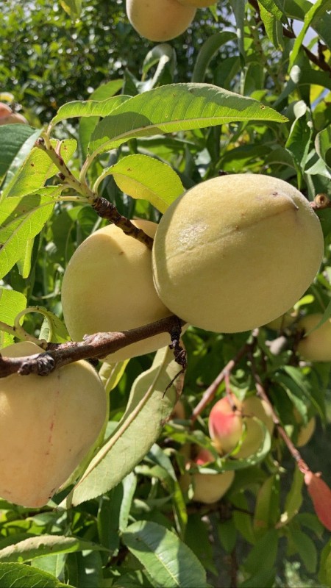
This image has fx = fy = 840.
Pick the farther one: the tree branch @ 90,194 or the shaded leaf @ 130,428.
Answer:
shaded leaf
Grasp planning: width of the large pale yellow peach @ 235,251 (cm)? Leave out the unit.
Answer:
7.3
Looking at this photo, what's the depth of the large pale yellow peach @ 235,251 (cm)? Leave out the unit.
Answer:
34.4
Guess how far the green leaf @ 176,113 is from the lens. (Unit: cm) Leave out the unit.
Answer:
35.9
